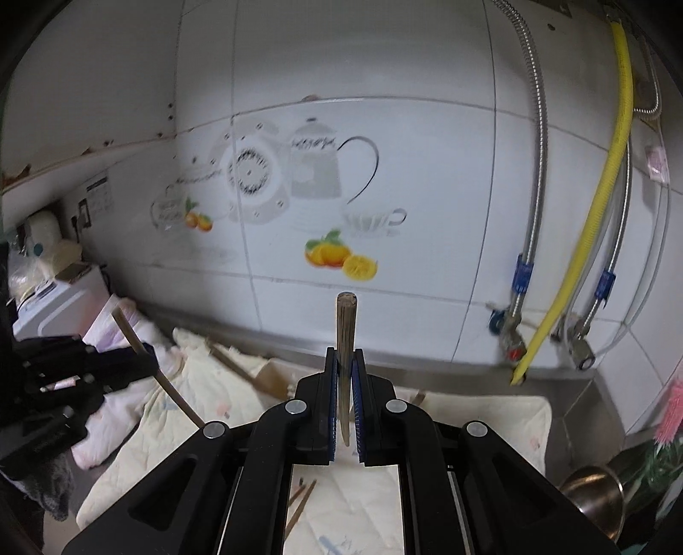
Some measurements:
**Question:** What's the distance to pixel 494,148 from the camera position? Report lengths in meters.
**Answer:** 0.227 m

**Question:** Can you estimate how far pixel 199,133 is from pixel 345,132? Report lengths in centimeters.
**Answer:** 22.7 cm

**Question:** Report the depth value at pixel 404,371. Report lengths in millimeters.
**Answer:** 390 mm

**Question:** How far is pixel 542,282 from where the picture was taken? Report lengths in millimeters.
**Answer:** 281 mm

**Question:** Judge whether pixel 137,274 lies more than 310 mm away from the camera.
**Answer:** Yes

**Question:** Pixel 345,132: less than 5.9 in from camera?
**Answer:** No

